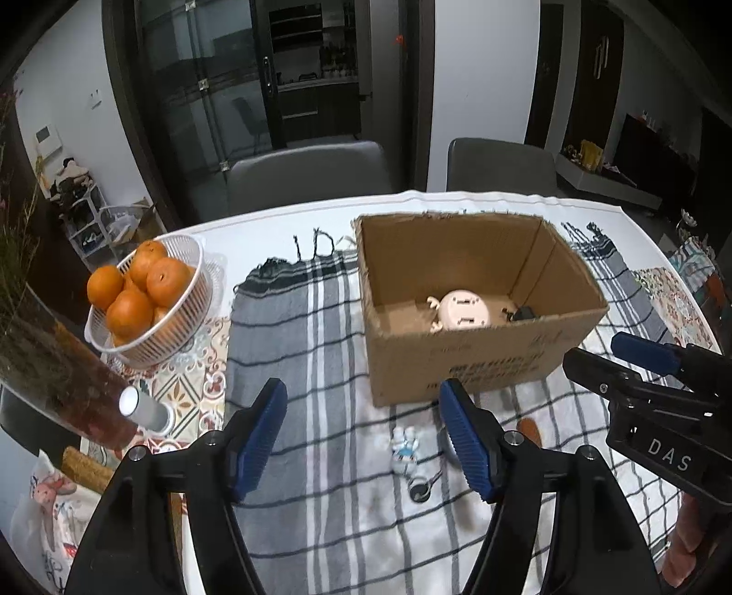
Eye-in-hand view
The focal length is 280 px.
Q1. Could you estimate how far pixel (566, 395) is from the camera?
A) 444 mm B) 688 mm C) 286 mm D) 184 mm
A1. C) 286 mm

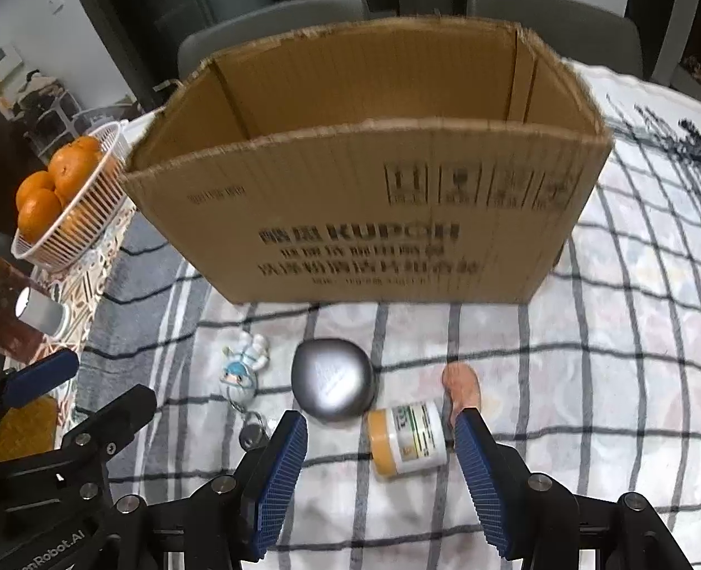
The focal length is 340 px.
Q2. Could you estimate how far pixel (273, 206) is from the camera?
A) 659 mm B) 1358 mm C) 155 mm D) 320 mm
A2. C) 155 mm

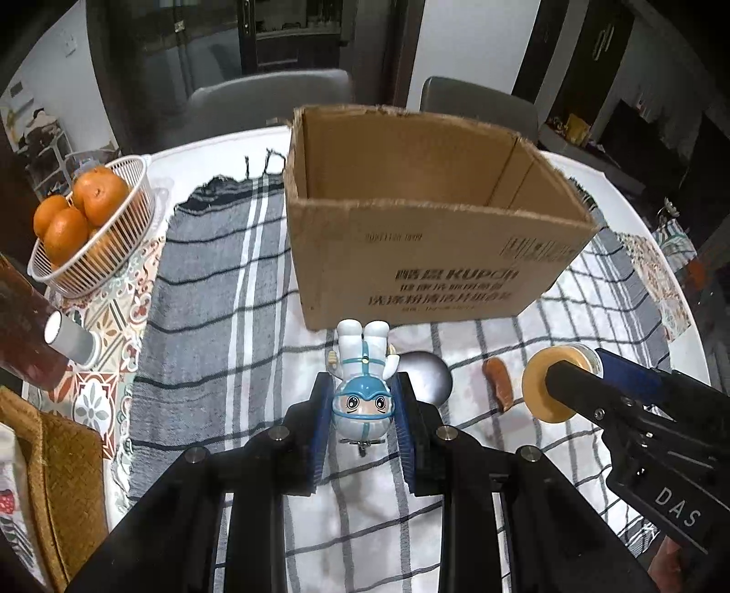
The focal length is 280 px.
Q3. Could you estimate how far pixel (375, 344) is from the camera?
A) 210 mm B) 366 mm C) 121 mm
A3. C) 121 mm

